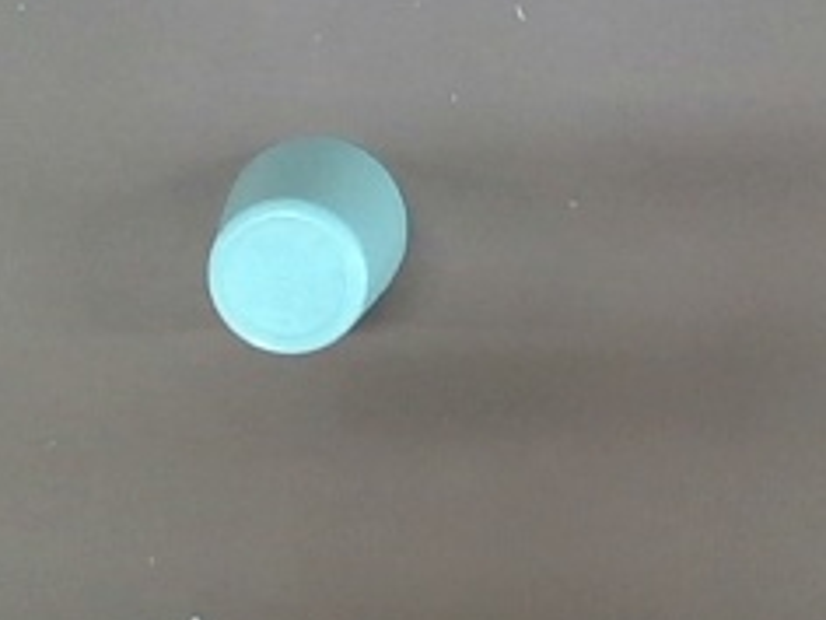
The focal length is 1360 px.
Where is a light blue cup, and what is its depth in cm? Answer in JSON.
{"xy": [309, 246], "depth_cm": 47.2}
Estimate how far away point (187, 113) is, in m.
0.544
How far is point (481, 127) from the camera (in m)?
0.545
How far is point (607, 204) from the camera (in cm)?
55.1
